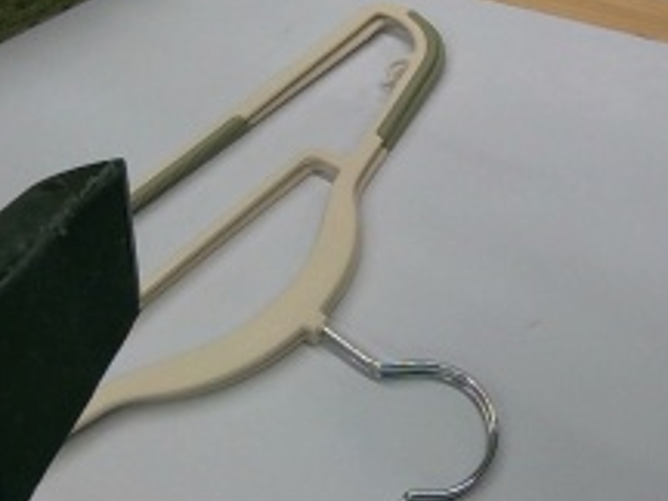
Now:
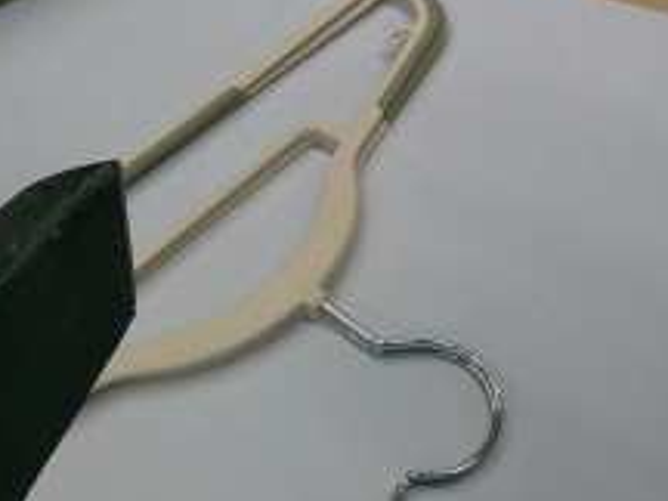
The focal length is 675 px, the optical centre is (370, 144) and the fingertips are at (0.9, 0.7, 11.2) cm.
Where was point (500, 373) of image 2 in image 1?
[496, 394]
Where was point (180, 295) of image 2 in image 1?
[184, 320]
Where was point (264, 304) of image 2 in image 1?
[266, 329]
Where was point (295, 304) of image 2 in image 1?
[296, 328]
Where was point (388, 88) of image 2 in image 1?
[387, 116]
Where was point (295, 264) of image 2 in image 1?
[296, 289]
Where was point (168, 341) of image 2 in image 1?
[172, 365]
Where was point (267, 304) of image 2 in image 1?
[269, 328]
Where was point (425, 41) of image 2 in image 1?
[423, 70]
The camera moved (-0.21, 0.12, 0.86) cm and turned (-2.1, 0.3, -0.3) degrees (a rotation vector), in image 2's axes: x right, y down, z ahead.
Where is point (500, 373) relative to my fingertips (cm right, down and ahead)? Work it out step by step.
In image 1: (496, 394)
Lens distortion: small, but the parallax is too slight for a reliable depth
Estimated depth ≈ 22.6 cm
Right of the camera = (x - centre x) · depth / focal length = (500 - 370) · 22.6 / 675 = 4.4 cm
Down from the camera = (y - centre y) · depth / focal length = (373 - 144) · 22.6 / 675 = 7.7 cm
Offset = (right, down, depth) - fingertips = (4.4, 7.7, 22.6) - (0.9, 0.7, 11.2) = (3.5, 7.0, 11.4) cm
Between the fingers? no
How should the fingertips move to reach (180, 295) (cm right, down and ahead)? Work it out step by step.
In image 1: (184, 320)
Lens distortion: small
Corrected for the turn = (184, 320) rotated by (2.1, -0.3, 0.3) degrees = (181, 293)
Shift in y = 293 - 295 = -2 px, too small to triangulate
Estimated depth ≈ 26.1 cm
Right of the camera = (x - centre x) · depth / focal length = (180 - 370) · 26.1 / 675 = -7.3 cm
Down from the camera = (y - centre y) · depth / focal length = (295 - 144) · 26.1 / 675 = 5.8 cm
Offset = (right, down, depth) - fingertips = (-7.3, 5.8, 26.1) - (0.9, 0.7, 11.2) = (-8.2, 5.1, 14.9) cm
Between the fingers? no
